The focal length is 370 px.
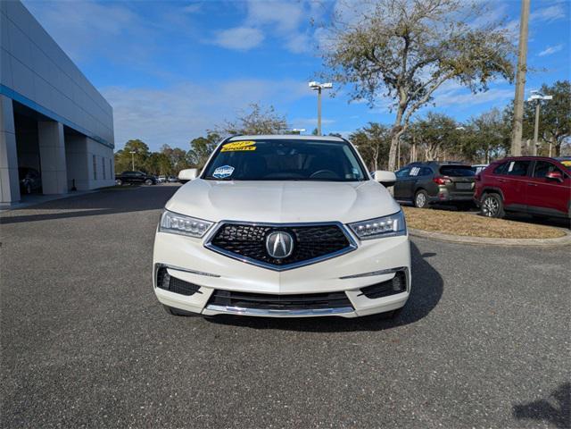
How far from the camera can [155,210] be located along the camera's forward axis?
1205cm

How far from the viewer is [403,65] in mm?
13773

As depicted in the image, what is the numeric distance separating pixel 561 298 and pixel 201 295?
372 centimetres

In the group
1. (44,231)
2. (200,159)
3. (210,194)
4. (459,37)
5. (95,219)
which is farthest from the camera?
(200,159)

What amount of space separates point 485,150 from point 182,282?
137ft

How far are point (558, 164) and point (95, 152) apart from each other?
102 feet

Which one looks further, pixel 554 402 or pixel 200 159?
pixel 200 159

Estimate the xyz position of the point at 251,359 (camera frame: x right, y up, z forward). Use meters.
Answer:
(-0.24, -1.01, 2.58)

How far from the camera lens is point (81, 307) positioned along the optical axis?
3539 millimetres

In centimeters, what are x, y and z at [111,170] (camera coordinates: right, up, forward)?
(-1780, 453, 3812)

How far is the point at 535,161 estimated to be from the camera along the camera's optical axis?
28.0ft

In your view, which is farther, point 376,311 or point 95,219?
point 95,219

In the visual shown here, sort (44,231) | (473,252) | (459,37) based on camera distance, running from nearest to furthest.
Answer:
(473,252), (44,231), (459,37)

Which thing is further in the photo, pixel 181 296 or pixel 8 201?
pixel 8 201

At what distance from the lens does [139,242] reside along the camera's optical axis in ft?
21.8

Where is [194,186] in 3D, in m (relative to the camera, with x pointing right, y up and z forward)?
(-0.81, 0.25, 3.33)

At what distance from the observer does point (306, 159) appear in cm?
399

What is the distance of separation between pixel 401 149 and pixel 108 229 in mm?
55409

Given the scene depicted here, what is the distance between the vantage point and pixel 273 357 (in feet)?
8.54

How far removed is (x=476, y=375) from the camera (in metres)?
2.43

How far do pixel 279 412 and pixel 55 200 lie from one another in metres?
17.4

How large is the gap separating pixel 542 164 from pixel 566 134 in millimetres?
29707

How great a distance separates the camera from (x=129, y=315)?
131 inches
